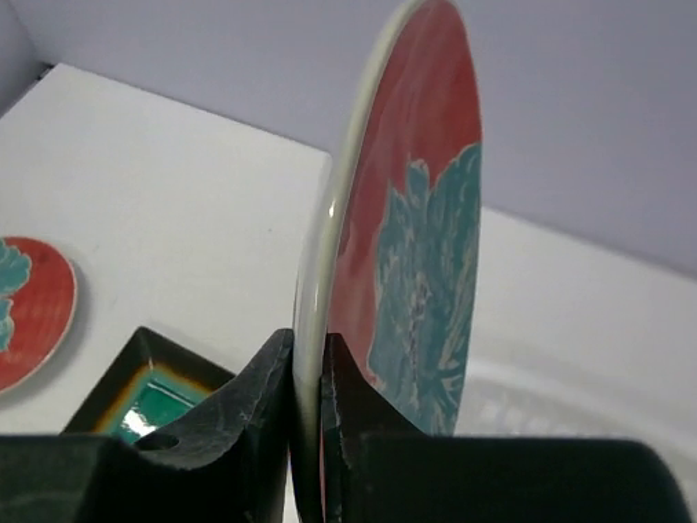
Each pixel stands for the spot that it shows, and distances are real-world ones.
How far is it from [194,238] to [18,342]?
235mm

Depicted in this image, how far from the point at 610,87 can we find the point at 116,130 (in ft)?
2.133

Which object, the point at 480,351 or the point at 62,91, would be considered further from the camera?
the point at 62,91

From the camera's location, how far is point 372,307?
0.189m

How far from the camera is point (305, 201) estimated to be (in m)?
0.708

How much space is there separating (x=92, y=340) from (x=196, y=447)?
615 millimetres

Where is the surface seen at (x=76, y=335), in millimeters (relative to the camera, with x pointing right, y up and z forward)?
(-320, -87, 619)

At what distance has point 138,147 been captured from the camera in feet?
2.518

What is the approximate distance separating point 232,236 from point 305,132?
17.7cm

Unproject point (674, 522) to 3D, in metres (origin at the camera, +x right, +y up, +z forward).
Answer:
(0.019, -0.016, 0.032)

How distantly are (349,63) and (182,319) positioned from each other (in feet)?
1.144

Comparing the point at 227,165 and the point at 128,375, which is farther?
the point at 227,165

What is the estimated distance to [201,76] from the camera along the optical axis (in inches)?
29.35

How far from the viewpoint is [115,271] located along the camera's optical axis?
2.171ft

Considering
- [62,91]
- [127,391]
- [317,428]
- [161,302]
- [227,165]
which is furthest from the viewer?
[62,91]

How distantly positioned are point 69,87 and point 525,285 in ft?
2.444

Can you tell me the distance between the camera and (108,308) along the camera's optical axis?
0.635m

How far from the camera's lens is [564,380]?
0.575 metres

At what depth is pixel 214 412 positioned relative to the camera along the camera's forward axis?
0.087m

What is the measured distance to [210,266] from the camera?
0.661 meters

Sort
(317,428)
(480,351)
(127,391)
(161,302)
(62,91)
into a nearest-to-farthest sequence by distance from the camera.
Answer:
(317,428), (127,391), (480,351), (161,302), (62,91)

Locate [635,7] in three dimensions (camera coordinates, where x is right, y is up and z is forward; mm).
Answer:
(220, 195, 424)

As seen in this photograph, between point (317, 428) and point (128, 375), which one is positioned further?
point (128, 375)
